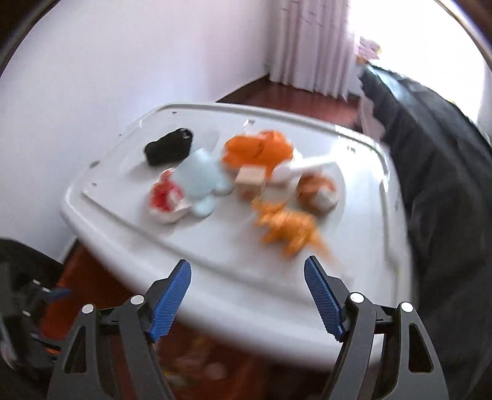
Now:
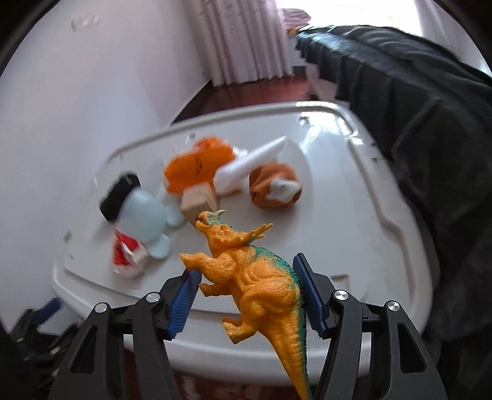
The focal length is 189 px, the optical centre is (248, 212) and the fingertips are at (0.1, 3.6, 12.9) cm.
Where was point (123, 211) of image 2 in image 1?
[179, 162]
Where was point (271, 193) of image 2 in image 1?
[315, 198]
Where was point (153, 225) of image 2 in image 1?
[206, 185]
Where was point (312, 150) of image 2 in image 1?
[351, 177]
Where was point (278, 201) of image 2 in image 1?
[317, 207]
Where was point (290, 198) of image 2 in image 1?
[326, 208]
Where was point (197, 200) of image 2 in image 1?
[253, 179]
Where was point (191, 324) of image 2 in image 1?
[213, 281]
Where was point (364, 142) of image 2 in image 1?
[393, 188]
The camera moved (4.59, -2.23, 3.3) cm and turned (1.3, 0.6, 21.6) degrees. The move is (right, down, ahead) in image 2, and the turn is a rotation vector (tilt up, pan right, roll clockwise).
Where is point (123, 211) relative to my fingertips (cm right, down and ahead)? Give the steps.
Match in image 1: (179, 162)
Lens distortion: too large to triangulate
Estimated depth ≈ 18.5 cm
Right of the camera ≈ -14.5 cm
Down from the camera ≈ -0.2 cm
Offset = (right, down, depth) - fingertips = (-14.5, -0.2, 18.5) - (0.1, 3.6, 12.9) = (-14.6, -3.8, 5.6) cm
Would the fingertips close on that exact spot? no
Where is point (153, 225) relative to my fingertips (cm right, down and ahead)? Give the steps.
Match in image 1: (206, 185)
Lens distortion: too large to triangulate
Estimated depth ≈ 20.4 cm
Right of the camera ≈ -11.2 cm
Down from the camera ≈ 1.5 cm
Offset = (right, down, depth) - fingertips = (-11.2, 1.5, 20.4) - (0.1, 3.6, 12.9) = (-11.3, -2.1, 7.5) cm
Would the fingertips close on that exact spot? no
